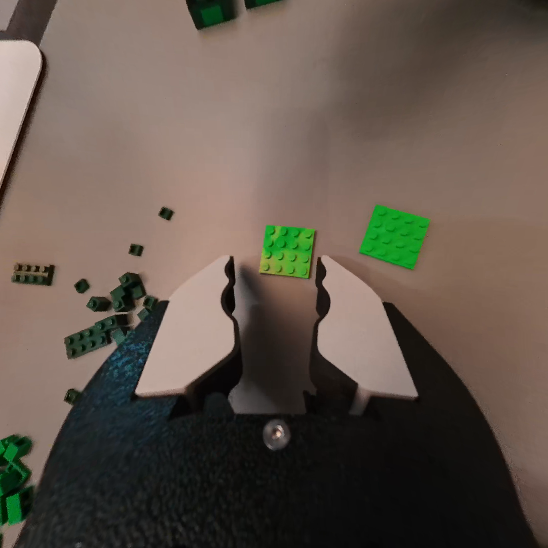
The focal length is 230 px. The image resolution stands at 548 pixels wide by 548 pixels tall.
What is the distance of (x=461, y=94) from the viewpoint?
0.147 meters

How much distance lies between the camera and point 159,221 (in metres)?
0.169

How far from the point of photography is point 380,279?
0.460 feet

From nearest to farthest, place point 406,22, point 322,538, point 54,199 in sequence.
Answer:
point 322,538
point 406,22
point 54,199

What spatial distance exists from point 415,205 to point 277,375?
13.5cm

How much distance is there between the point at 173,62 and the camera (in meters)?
0.187

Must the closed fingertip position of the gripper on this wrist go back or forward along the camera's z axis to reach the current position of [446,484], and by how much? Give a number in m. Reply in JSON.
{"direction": "back", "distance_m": 0.101}

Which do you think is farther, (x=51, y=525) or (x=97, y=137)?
(x=97, y=137)

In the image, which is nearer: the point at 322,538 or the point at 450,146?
the point at 322,538

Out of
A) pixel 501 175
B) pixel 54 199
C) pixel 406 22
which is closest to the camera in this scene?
pixel 501 175

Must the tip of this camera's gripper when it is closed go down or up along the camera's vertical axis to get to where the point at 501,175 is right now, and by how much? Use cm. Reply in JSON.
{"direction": "up", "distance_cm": 4.9}

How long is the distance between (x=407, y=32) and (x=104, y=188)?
0.248 m

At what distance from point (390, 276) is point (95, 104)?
27.0 centimetres

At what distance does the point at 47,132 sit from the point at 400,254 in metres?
0.298

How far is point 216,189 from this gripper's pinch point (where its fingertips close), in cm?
7.0

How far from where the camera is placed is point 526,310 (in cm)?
12.6

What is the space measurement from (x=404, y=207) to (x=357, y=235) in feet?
0.109

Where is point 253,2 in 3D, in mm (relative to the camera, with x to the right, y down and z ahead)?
(-16, -211, 179)

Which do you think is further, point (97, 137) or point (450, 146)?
point (97, 137)

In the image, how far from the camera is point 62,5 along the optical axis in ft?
0.710

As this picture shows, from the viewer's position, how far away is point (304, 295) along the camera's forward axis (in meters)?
0.146

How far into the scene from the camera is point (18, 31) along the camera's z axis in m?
0.221

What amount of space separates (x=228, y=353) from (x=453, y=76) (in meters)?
0.216

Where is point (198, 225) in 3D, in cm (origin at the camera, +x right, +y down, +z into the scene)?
(-5.4, -3.5, 16.4)

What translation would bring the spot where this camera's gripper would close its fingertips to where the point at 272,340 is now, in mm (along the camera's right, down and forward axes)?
(-2, 51, 1)

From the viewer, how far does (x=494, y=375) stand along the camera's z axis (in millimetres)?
124

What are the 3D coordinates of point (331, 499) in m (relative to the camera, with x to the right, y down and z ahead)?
(0.010, 0.040, 0.041)
